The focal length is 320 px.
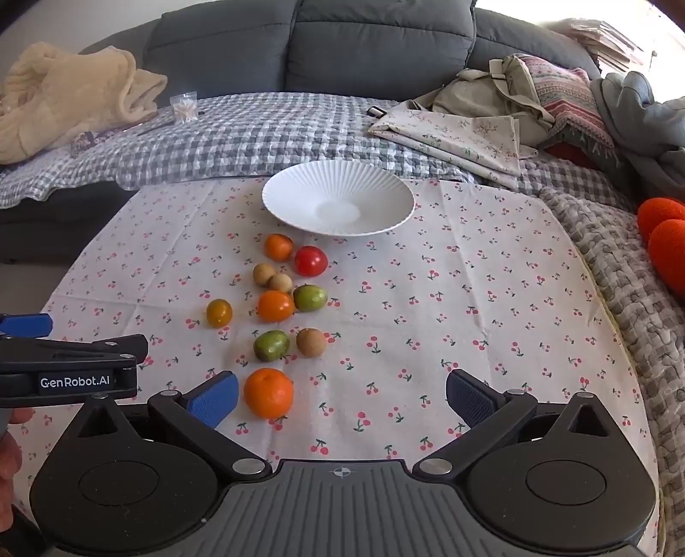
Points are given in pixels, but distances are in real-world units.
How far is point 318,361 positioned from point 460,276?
8.27 inches

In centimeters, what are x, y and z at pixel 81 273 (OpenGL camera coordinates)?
(-40.6, 3.7, -37.2)

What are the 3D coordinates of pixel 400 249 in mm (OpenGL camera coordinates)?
(76, 63, -416)

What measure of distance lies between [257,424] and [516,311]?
1.005 feet

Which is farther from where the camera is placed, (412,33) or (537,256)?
(412,33)

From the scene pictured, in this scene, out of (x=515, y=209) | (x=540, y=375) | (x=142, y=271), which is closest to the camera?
(x=540, y=375)

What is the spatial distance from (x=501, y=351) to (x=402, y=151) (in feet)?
1.352

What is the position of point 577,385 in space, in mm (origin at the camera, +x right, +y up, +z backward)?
(248, -94, -262)

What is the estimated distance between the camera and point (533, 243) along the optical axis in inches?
16.56

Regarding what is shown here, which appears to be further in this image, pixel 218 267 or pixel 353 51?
pixel 353 51

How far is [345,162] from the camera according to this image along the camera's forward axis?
19.99 inches

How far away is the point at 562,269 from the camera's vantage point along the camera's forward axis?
0.380m

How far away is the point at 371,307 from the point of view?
344mm

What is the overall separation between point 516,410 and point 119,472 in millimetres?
98

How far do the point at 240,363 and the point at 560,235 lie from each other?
491mm

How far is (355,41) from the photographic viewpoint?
0.767m

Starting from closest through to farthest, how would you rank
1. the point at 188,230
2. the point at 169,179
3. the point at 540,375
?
the point at 540,375, the point at 188,230, the point at 169,179

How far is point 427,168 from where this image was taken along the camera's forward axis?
0.532m

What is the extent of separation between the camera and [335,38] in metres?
0.774

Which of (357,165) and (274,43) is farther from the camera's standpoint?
(274,43)

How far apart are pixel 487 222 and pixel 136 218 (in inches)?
23.58

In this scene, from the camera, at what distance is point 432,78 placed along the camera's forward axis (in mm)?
783

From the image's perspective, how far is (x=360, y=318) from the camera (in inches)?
13.09
